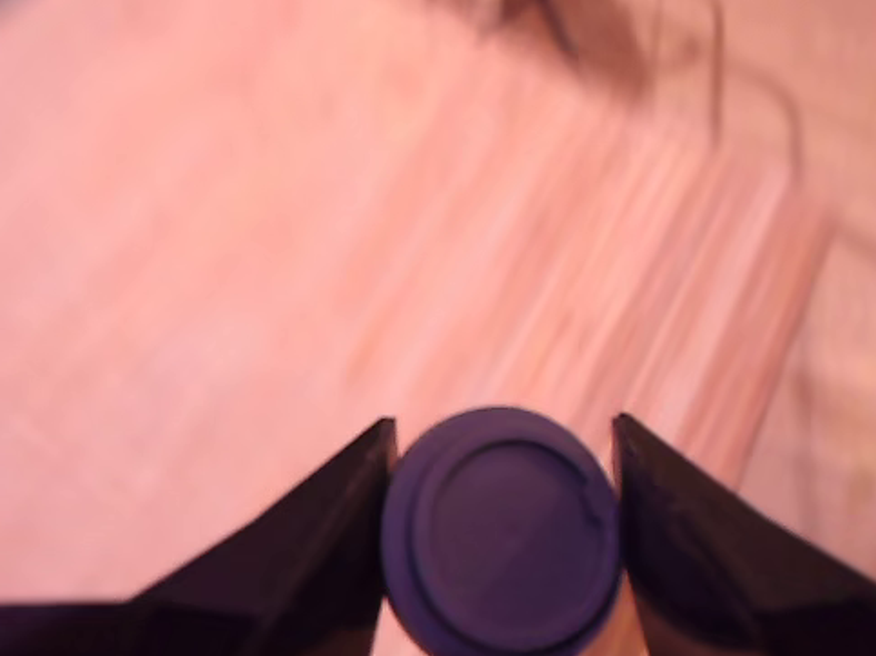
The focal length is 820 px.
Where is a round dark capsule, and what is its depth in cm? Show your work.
Position in the image: (503, 537)
Edge pixels: (381, 543), (617, 543)
Span in pixels = 617 - 381 = 236 px
True span ≈ 3.1 cm
Distance = focal length × true span / span in pixels = 820 × 3.1 / 236 = 10.8 cm
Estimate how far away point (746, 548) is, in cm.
8.5
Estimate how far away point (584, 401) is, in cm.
22.0
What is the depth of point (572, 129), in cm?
26.3
